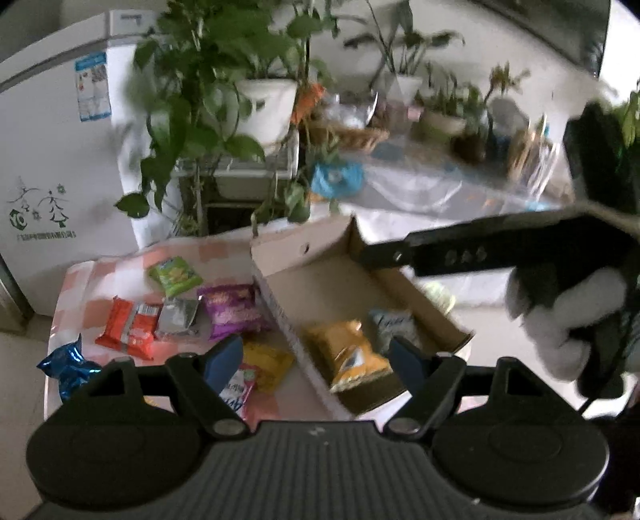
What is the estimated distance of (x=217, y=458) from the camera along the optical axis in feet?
0.157

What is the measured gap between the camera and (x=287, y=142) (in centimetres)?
51.1

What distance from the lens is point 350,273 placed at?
0.500 metres

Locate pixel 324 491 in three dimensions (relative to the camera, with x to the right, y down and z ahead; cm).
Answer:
(0.1, 3.8, 4.1)

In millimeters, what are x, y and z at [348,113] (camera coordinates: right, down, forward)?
(68, -339, 587)

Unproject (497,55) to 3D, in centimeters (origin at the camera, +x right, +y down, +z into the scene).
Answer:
(54.7, -64.9, 60.7)

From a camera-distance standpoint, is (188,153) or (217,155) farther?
(217,155)

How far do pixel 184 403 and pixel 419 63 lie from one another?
33.79 inches

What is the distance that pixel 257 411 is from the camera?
0.320m

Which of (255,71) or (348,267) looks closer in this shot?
(255,71)

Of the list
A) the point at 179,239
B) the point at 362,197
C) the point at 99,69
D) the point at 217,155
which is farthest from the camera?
the point at 362,197

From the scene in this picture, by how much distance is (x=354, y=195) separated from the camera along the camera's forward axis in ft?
1.970

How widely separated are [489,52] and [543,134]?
12.35 inches

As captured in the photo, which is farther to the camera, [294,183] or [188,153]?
[294,183]

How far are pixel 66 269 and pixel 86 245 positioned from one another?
113 millimetres

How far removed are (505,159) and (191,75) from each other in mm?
813

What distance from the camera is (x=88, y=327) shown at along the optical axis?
35.1 centimetres

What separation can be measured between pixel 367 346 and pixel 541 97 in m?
1.058

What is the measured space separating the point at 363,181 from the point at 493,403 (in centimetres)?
55.9

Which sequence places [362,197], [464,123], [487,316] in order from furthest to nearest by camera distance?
[487,316] → [464,123] → [362,197]

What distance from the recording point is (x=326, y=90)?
0.520 m

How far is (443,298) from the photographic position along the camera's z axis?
66.1cm

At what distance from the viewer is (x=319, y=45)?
643 mm
